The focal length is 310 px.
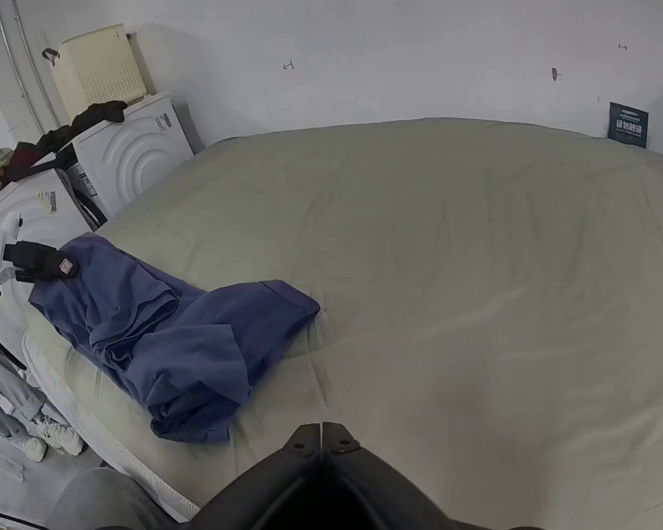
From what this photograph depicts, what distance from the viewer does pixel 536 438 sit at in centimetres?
19.6

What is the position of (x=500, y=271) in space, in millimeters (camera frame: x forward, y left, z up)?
(350, -212, -5)

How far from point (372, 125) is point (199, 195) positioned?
607 mm

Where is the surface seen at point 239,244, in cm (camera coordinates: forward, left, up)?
(51.9, 16.0, 3.8)

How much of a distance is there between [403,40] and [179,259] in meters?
0.995

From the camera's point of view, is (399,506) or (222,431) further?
(222,431)

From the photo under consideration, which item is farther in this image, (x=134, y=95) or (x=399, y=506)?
(x=134, y=95)

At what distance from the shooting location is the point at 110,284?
343 mm

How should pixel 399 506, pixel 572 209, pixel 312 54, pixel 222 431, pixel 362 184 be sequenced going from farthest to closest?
pixel 312 54 → pixel 362 184 → pixel 572 209 → pixel 222 431 → pixel 399 506

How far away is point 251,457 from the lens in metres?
0.234

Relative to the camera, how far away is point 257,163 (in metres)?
0.862

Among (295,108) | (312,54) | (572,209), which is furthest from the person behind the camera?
(295,108)

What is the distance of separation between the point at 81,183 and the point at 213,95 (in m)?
0.730

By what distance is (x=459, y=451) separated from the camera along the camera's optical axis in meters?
0.208

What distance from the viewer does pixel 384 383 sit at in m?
0.272

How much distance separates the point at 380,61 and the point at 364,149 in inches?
18.81

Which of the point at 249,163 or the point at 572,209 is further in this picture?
the point at 249,163

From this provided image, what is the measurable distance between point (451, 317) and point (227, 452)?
0.886 ft

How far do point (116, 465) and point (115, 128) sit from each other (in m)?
1.228

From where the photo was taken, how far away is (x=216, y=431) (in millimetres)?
253

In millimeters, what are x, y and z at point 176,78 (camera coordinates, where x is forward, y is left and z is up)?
(1256, 769, 978)

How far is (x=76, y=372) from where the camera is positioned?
0.368 meters

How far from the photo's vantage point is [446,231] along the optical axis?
1.409ft
